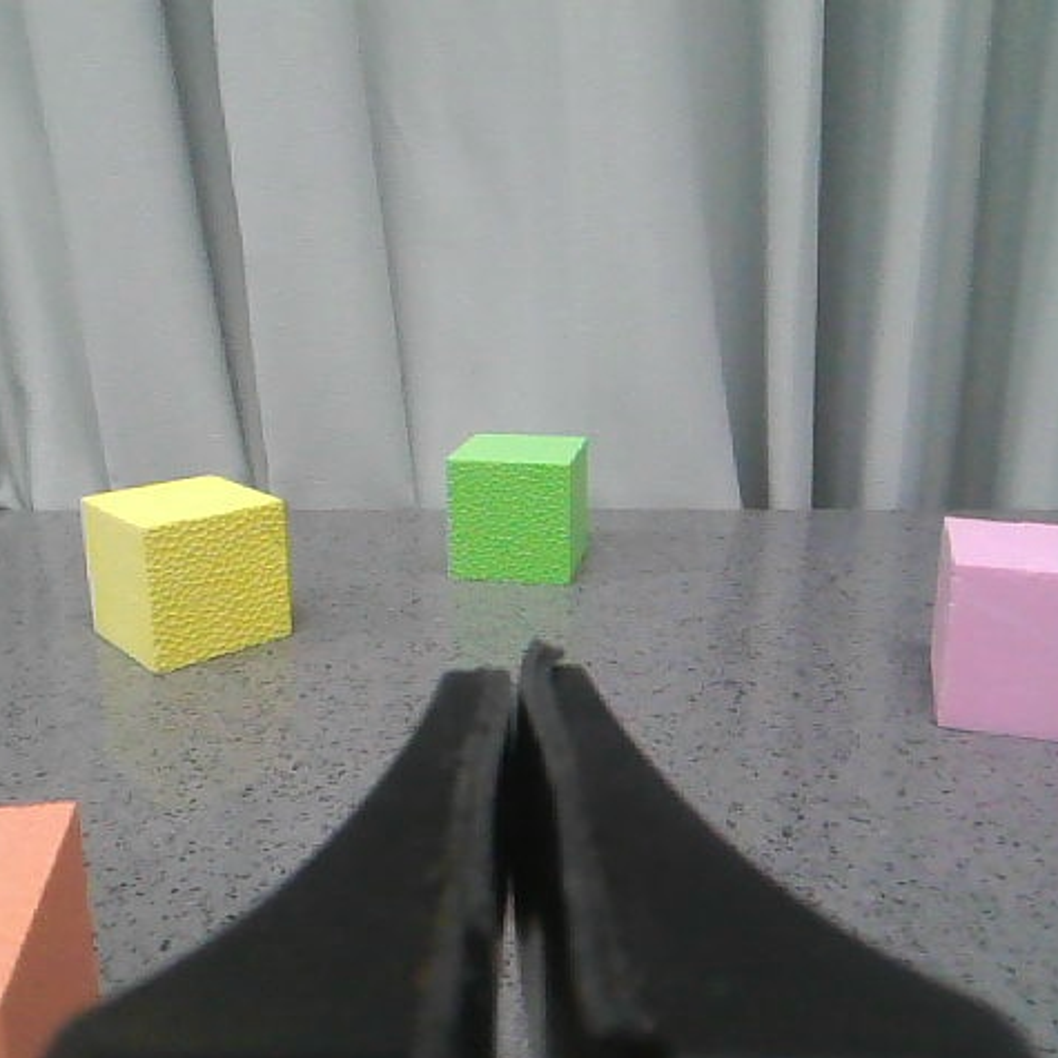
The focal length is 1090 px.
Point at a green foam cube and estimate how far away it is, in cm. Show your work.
Location: (517, 488)
Endpoints: (518, 435), (518, 580)
Span in pixels = 580 − 435 = 145 px
Actual span ≈ 7.5 cm
Distance = focal length × actual span ÷ span in pixels = 1090 × 7.5 ÷ 145 = 56.4 cm
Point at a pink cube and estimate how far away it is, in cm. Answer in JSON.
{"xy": [1047, 606], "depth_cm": 35.9}
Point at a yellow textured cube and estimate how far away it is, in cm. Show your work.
Location: (185, 557)
Endpoints: (89, 586), (288, 560)
Span in pixels = √((288 − 89)² + (586 − 560)²) = 201 px
Actual span ≈ 8.5 cm
Distance = focal length × actual span ÷ span in pixels = 1090 × 8.5 ÷ 201 = 46.1 cm
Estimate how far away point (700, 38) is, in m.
0.60
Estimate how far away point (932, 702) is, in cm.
39.7
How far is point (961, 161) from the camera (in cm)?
63.2
